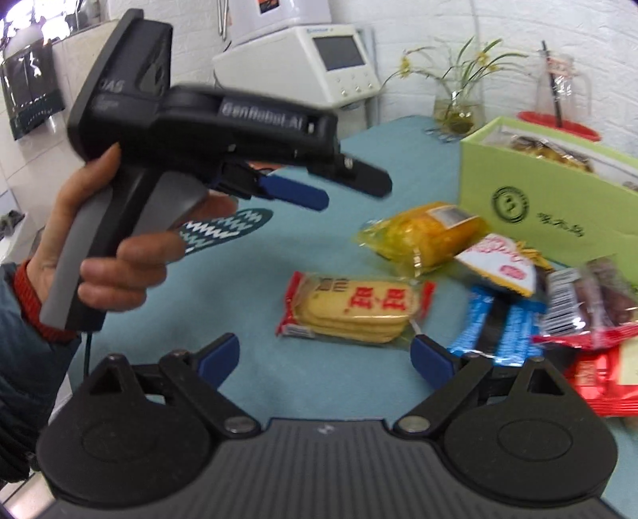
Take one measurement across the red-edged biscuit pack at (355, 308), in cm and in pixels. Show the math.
Real span ≈ 4.3 cm
Endpoints: (353, 340), (358, 278)
Span in the image = √((358 - 353)² + (340 - 278)²) = 62 px
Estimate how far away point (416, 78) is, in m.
0.65
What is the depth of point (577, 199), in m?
0.17
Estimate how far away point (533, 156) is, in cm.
18.6
